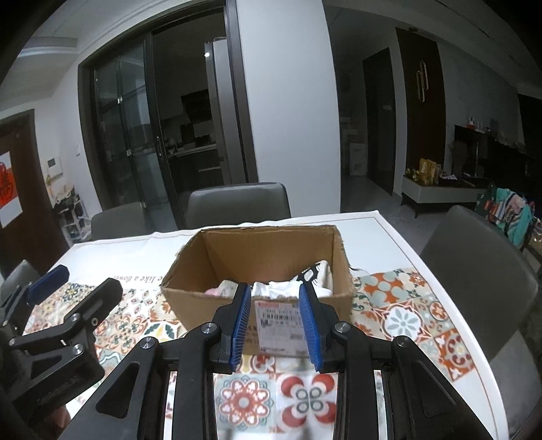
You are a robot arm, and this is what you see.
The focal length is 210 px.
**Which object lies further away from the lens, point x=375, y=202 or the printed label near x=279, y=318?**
It would be point x=375, y=202.

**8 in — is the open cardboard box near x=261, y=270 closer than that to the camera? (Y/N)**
N

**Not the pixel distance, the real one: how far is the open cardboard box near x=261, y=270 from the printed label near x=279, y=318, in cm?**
About 15.9 cm, straight-line.

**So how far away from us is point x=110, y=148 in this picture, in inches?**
Estimated at 52.2 in.

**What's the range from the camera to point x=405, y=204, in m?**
2.221 m.

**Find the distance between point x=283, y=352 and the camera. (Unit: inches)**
It's about 10.4 in away.

